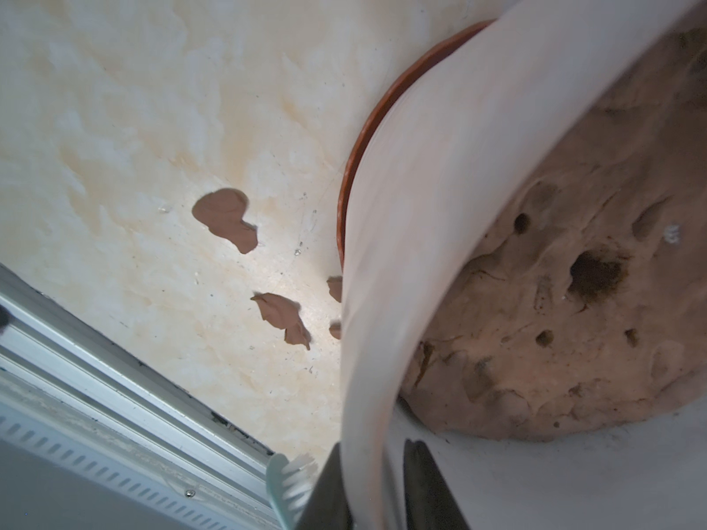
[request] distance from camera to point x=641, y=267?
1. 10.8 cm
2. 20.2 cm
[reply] 1. 10.8 cm
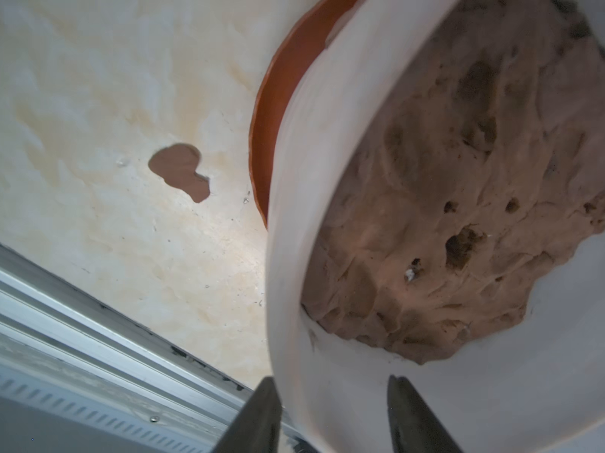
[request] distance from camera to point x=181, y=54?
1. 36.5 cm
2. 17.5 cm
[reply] 2. 17.5 cm
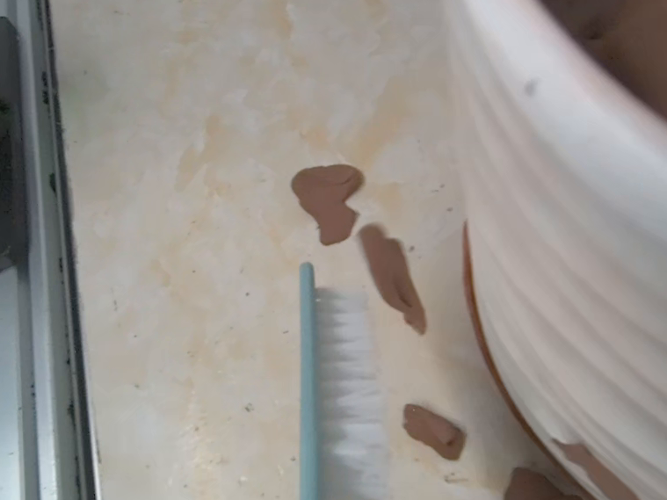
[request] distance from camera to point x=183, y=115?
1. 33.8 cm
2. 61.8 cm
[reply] 1. 33.8 cm
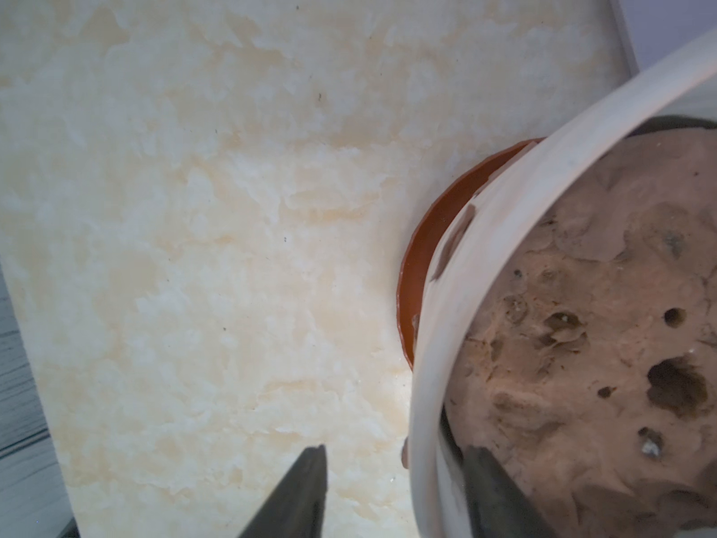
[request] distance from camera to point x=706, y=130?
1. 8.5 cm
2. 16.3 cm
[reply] 1. 8.5 cm
